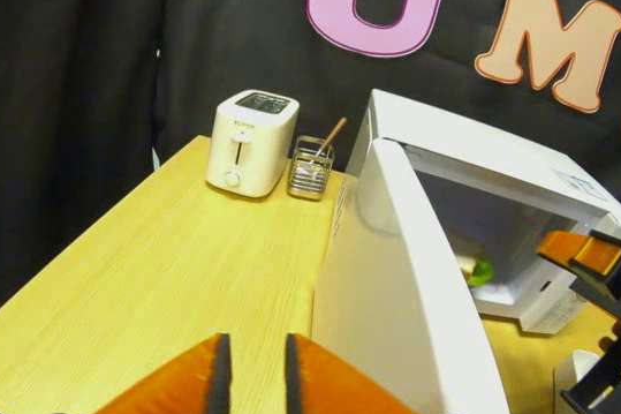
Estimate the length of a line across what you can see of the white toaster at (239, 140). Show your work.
True size ≈ 13.3 cm
Edges: (212, 135), (288, 151)
Apparent size = √((288 - 212)² + (151 - 135)²) = 78 px
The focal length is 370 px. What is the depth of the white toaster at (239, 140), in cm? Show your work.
Depth = focal length · true size / apparent size = 370 · 13.3 / 78 = 63.1 cm
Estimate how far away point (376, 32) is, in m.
0.706
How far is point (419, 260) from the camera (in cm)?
18.2
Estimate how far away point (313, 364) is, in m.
0.114
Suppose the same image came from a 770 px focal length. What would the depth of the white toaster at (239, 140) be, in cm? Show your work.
Depth = focal length · true size / apparent size = 770 · 13.3 / 78 = 131.3 cm
